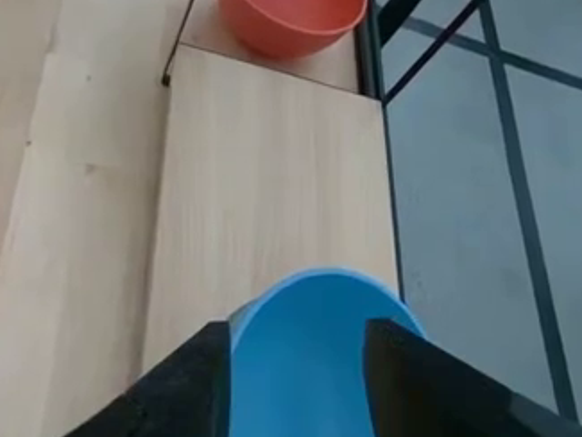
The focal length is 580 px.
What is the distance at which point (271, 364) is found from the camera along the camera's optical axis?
34.7 centimetres

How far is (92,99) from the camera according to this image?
1.553 feet

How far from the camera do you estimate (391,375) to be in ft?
0.295

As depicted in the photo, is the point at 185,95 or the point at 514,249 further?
the point at 514,249

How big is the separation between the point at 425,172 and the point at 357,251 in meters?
1.432

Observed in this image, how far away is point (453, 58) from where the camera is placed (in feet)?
7.116

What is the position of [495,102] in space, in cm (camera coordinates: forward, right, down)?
(214.9, 72.0, -40.9)

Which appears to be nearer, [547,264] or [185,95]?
[185,95]

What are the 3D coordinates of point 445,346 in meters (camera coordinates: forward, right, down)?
(1.578, 0.409, 0.345)

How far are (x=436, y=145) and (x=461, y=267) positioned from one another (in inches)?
16.68

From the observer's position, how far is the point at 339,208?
478 millimetres

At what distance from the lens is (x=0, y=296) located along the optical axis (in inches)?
14.80

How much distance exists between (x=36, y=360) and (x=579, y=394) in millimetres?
1714

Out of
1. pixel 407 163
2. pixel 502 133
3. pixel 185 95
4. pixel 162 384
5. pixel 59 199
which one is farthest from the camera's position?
pixel 502 133

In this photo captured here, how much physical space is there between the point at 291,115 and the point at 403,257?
47.94 inches

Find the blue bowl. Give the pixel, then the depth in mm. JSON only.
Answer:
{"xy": [317, 385], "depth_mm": 352}

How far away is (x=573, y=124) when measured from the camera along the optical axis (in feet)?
7.482

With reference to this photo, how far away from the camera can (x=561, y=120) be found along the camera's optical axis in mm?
2257

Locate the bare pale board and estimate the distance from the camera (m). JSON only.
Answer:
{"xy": [273, 187], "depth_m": 0.459}
